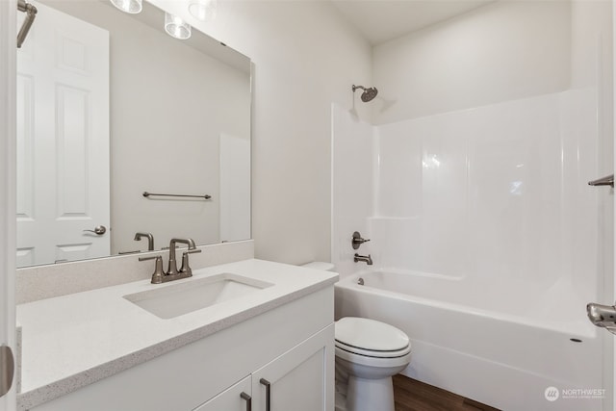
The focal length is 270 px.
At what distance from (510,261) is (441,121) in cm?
125

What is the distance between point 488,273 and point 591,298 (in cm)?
67

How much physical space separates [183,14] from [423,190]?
2138 millimetres

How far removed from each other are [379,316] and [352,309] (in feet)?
0.62

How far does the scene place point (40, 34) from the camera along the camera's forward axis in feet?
2.79

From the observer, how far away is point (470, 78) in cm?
225

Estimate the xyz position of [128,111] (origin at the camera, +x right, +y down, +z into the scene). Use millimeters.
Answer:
(-698, -367, 1061)

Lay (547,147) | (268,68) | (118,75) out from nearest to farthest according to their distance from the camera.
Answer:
(118,75) → (268,68) → (547,147)

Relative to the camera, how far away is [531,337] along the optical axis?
1.40m

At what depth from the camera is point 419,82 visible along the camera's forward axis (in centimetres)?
249

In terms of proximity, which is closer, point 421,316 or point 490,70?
point 421,316

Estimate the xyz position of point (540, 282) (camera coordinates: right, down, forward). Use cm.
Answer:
(166, 55, 195)

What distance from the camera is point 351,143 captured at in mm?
2398

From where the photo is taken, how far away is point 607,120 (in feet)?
3.28

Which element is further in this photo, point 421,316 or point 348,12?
point 348,12

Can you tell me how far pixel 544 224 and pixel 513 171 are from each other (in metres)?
0.43

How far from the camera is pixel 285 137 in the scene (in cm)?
173

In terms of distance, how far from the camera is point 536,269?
1.97m

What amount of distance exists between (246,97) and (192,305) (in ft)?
3.51

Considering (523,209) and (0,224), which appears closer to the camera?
(0,224)

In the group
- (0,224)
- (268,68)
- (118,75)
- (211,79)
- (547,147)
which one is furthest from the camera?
(547,147)

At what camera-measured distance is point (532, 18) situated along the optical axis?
2008 millimetres

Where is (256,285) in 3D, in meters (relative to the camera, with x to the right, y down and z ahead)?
(-0.20, 0.32, 1.08)
